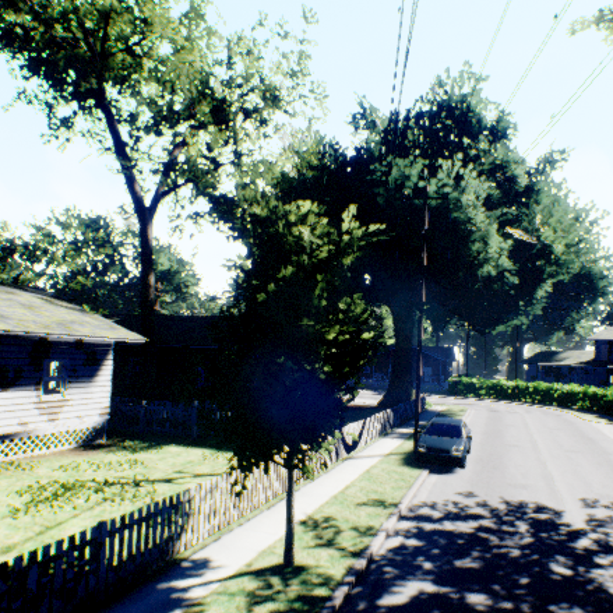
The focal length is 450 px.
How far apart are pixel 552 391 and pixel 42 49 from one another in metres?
50.2

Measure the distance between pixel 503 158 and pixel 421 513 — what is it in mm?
32557

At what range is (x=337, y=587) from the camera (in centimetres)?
742

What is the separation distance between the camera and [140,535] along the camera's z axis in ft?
26.4

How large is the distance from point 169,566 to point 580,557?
8.44 m

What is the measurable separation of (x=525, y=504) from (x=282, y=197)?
25410 mm

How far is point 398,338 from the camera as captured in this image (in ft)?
124

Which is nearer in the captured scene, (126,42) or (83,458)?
(83,458)

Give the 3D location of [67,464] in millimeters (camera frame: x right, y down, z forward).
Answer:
(-8195, 5570, 16307)

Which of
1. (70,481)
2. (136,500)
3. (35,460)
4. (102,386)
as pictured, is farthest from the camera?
(102,386)

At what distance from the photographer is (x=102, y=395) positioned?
2011 cm

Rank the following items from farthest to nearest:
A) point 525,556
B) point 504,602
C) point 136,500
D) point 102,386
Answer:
point 102,386 > point 136,500 > point 525,556 > point 504,602

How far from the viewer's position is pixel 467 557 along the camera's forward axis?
8692 millimetres

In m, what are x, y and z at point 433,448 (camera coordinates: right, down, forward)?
(4.87, 5.44, 16.14)

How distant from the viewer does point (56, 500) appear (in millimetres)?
12327

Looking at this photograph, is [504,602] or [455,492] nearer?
[504,602]

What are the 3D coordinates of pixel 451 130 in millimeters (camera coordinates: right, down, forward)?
(12393, -14681, 37646)

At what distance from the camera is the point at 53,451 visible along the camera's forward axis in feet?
59.9

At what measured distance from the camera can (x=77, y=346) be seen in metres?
19.1

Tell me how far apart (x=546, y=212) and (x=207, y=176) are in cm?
2425

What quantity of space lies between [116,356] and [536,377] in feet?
186

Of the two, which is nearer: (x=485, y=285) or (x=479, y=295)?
(x=485, y=285)

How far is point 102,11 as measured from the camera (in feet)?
64.4
